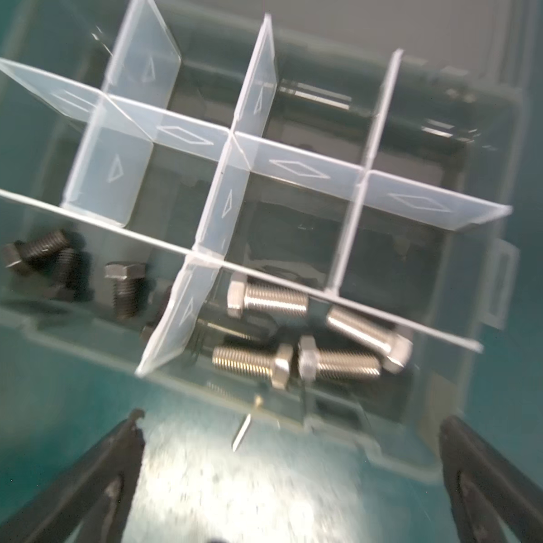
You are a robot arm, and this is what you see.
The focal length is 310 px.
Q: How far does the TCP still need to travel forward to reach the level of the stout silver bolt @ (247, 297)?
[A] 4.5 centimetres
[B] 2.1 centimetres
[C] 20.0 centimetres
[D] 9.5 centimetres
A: [D] 9.5 centimetres
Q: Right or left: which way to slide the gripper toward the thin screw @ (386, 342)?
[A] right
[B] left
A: [A] right
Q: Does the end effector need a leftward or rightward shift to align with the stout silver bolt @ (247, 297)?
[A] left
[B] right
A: [A] left
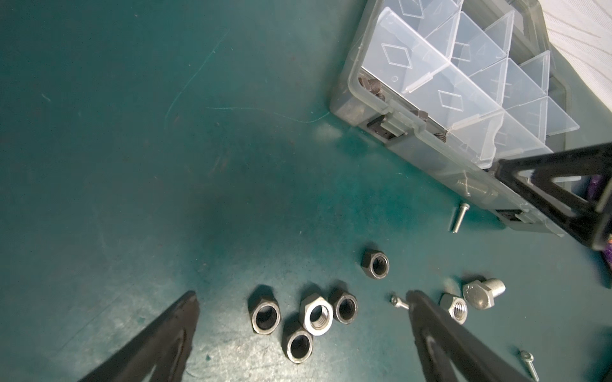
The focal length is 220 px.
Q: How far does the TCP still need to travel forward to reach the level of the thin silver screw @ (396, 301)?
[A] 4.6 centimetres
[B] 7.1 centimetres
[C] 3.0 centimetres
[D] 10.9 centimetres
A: [B] 7.1 centimetres
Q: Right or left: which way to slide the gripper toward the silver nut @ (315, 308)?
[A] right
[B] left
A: [A] right
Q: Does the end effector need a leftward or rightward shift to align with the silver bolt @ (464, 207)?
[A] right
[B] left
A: [A] right
